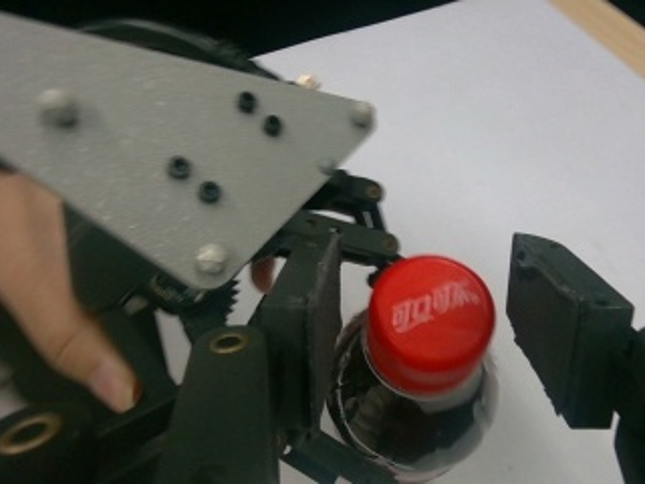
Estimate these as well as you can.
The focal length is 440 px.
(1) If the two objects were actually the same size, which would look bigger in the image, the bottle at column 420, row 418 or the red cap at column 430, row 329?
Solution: the red cap
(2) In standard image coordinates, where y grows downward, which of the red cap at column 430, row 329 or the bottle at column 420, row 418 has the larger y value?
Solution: the bottle
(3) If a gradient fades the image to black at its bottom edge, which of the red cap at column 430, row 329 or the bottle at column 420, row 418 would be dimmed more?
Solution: the bottle
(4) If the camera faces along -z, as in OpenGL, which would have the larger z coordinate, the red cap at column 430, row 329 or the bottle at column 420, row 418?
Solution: the red cap
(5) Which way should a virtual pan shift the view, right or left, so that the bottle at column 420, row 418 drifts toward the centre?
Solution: right
